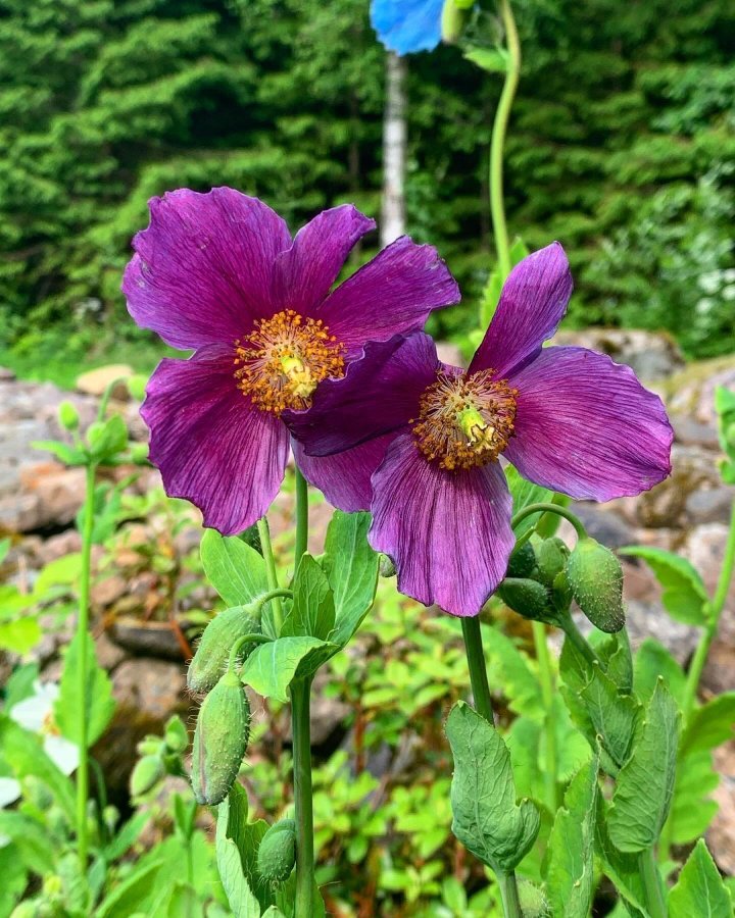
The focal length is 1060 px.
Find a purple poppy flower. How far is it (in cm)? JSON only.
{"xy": [481, 426], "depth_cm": 26.0}
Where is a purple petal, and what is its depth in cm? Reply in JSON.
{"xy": [441, 527], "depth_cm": 26.1}
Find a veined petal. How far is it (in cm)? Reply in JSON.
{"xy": [214, 440], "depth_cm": 27.0}
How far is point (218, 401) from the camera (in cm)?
27.4
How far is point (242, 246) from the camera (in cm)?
27.1
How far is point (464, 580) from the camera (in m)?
0.251
